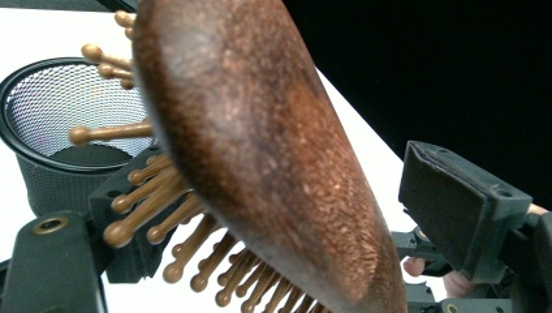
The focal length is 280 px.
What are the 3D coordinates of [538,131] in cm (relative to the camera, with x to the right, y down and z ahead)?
(68.2, -6.6, 72.9)

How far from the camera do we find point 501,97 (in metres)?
0.774

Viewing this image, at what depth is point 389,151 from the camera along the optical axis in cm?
49.6

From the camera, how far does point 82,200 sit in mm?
177

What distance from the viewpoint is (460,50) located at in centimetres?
81.7

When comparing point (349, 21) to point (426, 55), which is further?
point (349, 21)

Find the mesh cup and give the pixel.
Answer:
(56, 131)

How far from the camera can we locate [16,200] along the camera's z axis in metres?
0.205

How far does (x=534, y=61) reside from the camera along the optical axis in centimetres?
75.6

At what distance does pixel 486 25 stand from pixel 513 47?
0.094 metres

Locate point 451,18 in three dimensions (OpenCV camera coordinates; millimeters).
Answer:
(514, -404, 823)

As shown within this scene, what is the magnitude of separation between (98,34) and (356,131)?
0.401 m

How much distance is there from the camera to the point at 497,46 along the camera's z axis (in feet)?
2.543

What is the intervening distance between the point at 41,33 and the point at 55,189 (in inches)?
10.26

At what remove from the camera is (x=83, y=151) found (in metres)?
0.241

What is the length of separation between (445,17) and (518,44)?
20.2cm

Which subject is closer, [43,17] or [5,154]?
[5,154]

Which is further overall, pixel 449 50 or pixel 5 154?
pixel 449 50
